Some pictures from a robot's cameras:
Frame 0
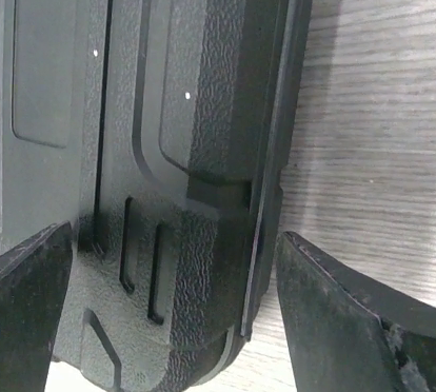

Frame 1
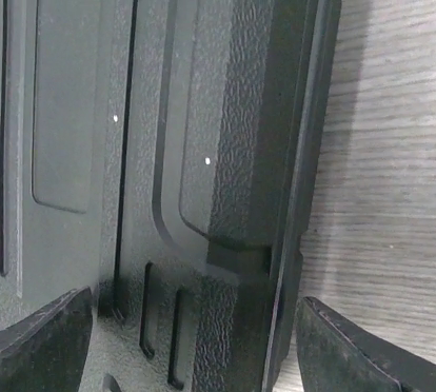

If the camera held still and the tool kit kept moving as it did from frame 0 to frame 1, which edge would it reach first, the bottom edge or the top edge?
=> The bottom edge.
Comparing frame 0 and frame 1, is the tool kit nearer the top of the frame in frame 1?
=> No.
